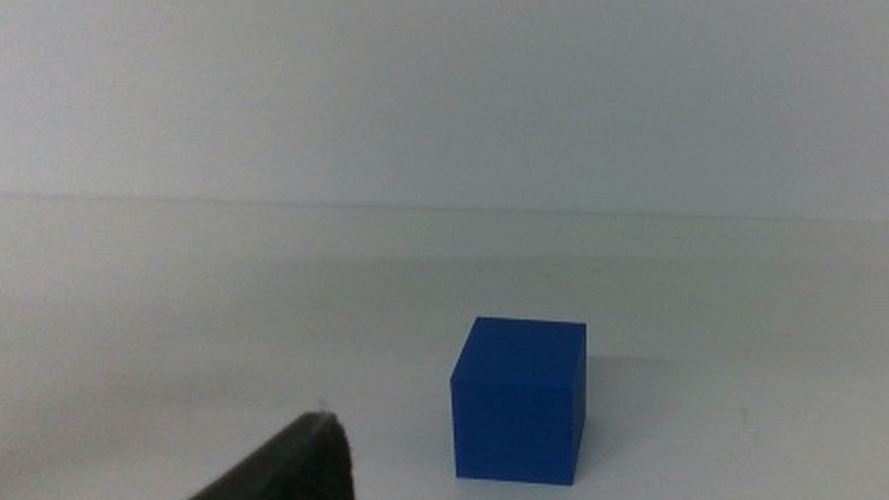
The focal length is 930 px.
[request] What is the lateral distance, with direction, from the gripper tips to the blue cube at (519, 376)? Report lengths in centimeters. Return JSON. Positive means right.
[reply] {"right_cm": -3.5}
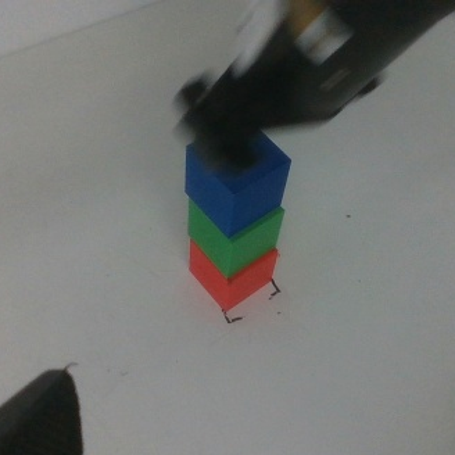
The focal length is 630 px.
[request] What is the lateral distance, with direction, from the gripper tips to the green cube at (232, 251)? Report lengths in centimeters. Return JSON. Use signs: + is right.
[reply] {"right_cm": -1.6}
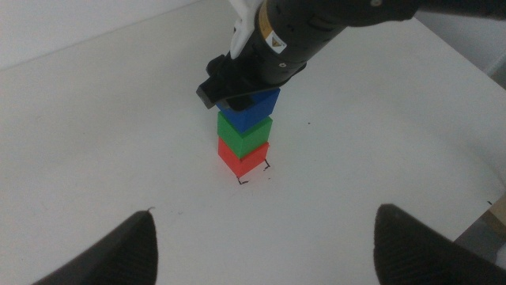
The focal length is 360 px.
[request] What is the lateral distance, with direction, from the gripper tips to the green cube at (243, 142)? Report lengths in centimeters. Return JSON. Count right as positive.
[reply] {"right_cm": -1.6}
